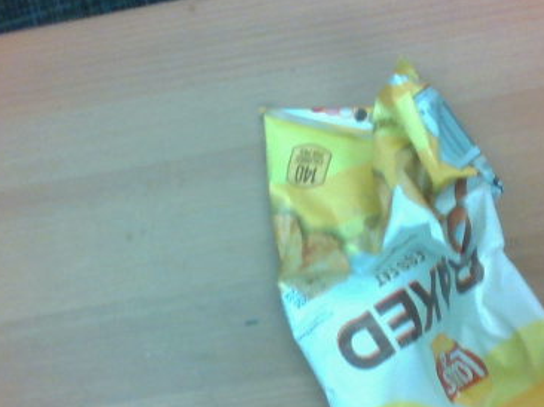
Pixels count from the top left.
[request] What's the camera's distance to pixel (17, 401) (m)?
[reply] 0.397 metres from the camera.
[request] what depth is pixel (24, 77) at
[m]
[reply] Maybe 0.403 metres.
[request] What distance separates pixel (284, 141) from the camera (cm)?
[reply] Roughly 38.4 centimetres.
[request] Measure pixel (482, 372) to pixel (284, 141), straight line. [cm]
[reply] Best guess: 12.6 centimetres.
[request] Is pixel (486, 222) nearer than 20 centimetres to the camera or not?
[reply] nope
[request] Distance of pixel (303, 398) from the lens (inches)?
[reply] 15.2 inches, roughly.
